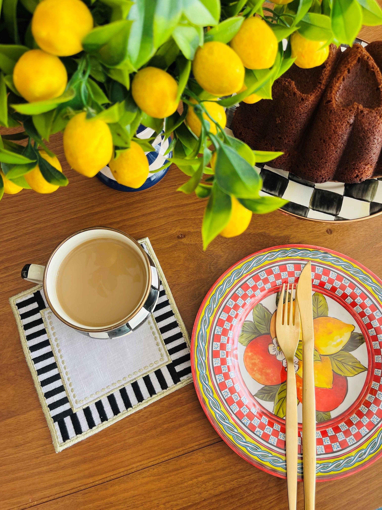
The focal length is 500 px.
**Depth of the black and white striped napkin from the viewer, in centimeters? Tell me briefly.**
It's 54 cm away.

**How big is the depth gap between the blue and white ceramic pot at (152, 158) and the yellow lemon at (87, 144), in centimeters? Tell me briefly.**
Estimated 22 cm.

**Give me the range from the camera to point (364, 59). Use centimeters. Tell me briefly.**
Around 55 cm.

